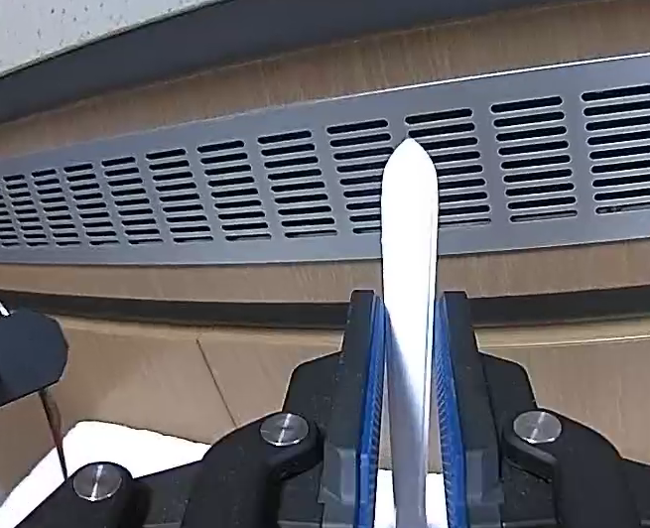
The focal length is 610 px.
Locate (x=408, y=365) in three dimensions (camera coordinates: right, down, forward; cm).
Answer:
(1.5, 1.9, 11.0)

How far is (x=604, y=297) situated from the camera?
265 mm

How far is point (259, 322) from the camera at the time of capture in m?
0.360

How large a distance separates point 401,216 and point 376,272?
17.4 centimetres

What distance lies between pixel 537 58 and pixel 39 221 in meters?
0.335

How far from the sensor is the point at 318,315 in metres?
0.339

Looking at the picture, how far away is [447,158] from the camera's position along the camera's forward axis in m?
0.252

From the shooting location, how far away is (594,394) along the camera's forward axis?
28.1cm

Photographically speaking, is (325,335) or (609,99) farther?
(325,335)

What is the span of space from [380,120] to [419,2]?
0.054 m

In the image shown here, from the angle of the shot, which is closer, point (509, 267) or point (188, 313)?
point (509, 267)

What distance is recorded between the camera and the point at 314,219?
294 mm

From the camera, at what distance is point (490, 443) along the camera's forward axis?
0.258 feet

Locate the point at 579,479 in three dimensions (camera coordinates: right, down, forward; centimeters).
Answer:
(3.0, 2.8, 6.7)

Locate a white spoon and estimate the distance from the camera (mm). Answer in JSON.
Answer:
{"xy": [410, 350], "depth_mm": 111}

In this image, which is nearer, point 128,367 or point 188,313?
point 188,313

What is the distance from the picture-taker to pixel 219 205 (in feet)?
1.031

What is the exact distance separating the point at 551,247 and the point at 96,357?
1.109 ft
